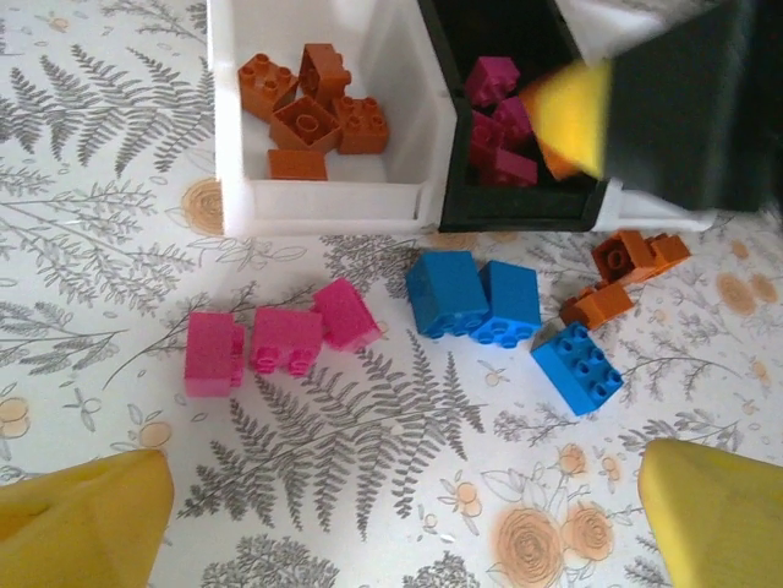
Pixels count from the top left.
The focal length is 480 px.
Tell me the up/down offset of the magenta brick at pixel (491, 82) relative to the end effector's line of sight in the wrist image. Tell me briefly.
Estimate: 5.9 cm up.
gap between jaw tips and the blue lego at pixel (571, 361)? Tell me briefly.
Approximately 21.7 cm.
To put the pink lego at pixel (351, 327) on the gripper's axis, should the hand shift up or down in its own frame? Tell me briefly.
The gripper should go down.
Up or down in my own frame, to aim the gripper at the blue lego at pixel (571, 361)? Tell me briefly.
It's down.
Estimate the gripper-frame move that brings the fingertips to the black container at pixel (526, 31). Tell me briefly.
Should be 9.7 cm right, 9.5 cm up and 34.6 cm forward.
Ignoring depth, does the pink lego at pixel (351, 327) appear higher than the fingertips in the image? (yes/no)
Yes.
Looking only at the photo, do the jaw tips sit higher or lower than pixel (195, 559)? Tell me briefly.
In the photo, the jaw tips appear higher than pixel (195, 559).
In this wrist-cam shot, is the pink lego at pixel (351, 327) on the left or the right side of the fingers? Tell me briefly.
Hmm, left.
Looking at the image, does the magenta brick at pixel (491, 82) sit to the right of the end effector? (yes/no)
Yes.
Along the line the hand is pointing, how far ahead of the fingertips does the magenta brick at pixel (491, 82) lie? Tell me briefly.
About 33.0 cm, forward only.
